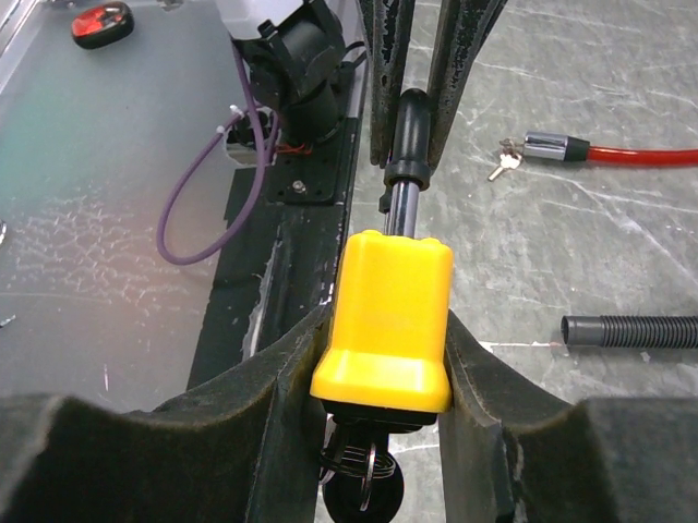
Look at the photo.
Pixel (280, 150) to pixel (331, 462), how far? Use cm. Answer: Estimated: 44.7 centimetres.
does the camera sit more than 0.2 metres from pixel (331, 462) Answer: no
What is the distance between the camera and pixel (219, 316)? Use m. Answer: The camera is 0.449 metres from pixel (219, 316).
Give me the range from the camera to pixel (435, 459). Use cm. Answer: 35.3 centimetres from the camera.
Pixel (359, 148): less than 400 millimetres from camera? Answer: no
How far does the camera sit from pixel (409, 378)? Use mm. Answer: Maybe 89 millimetres.
